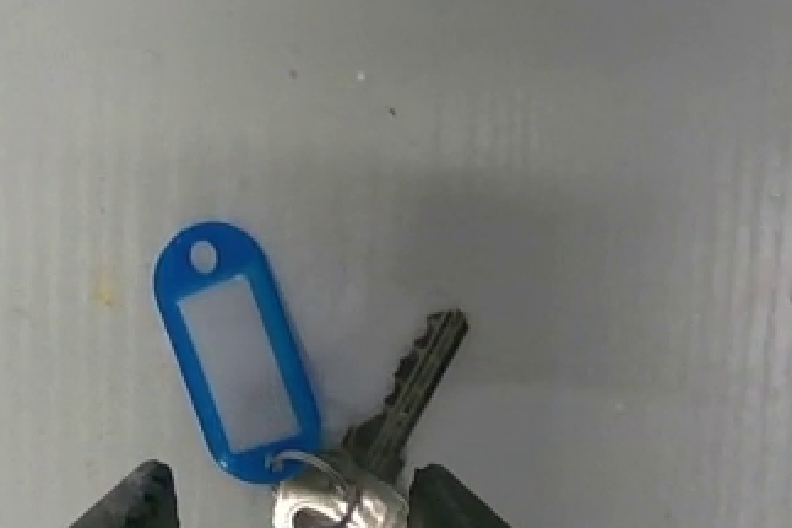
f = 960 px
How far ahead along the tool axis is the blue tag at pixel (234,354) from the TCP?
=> about 3.3cm
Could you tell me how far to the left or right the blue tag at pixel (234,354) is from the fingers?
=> left by 1.1cm
